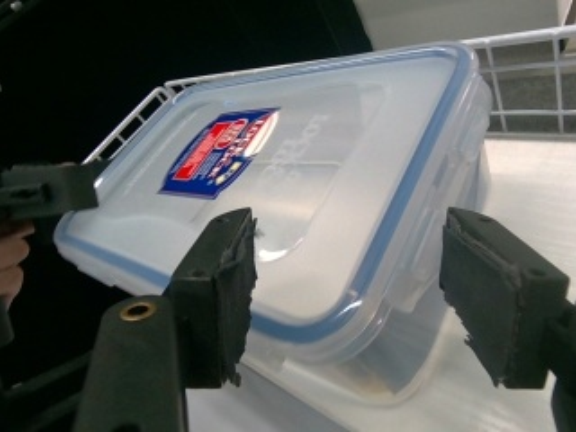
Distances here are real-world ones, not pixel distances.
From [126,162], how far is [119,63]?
3.335 ft

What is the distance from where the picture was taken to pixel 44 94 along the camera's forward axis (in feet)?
3.289

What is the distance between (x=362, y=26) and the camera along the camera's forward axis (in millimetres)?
1698

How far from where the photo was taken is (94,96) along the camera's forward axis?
1082mm

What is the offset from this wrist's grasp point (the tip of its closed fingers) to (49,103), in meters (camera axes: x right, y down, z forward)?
(-0.609, -0.287, 0.903)

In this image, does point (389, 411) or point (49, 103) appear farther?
point (49, 103)

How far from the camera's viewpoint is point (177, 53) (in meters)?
1.215

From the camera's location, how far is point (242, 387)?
0.419 metres

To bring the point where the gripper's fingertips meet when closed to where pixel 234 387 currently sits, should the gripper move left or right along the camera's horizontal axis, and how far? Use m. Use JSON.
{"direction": "left", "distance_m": 0.073}

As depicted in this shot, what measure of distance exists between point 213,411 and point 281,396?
8.4cm

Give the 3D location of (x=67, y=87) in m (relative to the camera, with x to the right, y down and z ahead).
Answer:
(-0.559, -0.328, 1.035)

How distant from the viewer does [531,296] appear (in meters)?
0.067

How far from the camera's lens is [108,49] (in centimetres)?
107.9

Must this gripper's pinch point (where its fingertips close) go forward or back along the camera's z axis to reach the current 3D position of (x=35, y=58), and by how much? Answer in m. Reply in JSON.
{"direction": "forward", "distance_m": 0.864}

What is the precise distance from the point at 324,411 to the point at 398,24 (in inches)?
64.74

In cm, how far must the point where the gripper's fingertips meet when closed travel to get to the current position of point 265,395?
33.9

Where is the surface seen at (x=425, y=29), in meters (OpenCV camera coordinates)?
(0.563, -0.760, 1.551)

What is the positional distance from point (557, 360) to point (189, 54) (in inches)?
52.73

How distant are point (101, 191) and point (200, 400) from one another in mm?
299

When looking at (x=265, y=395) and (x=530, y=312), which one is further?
(x=265, y=395)

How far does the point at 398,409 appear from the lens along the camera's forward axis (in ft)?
1.013

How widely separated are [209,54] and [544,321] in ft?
4.506

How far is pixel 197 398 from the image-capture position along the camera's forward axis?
0.441 meters

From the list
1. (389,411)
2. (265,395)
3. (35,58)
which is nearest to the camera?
(389,411)

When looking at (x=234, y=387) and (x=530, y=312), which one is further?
(x=234, y=387)

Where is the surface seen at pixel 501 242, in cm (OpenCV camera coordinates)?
(4.5, 0.6, 7.9)

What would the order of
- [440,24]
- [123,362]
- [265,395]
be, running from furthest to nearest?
[440,24] → [265,395] → [123,362]
